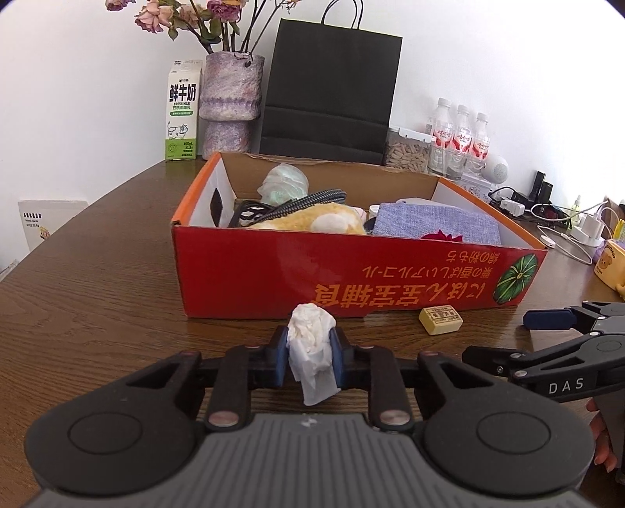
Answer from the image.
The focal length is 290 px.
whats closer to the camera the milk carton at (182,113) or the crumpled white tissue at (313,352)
crumpled white tissue
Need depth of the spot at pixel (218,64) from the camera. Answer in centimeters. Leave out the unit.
46.0
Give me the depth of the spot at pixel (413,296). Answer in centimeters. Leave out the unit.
21.0
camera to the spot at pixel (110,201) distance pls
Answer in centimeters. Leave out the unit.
35.2
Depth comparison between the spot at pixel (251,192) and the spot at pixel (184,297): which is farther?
spot at pixel (251,192)
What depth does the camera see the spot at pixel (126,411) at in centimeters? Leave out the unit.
5.3
